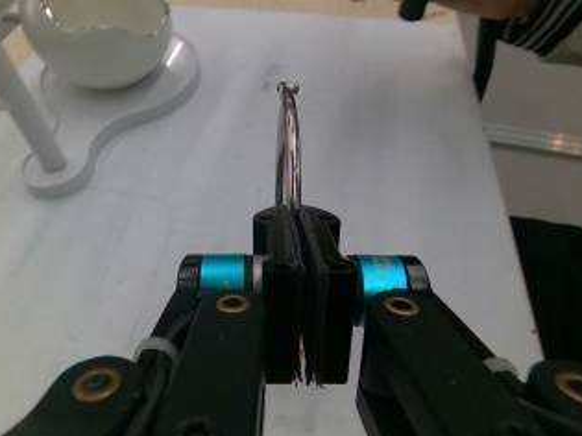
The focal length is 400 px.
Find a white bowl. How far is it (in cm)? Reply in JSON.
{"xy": [98, 39], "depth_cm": 33.1}
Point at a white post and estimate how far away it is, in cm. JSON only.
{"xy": [10, 93], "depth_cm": 27.9}
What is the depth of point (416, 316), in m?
0.068
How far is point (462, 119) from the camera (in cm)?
38.7
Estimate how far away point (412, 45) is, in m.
0.464
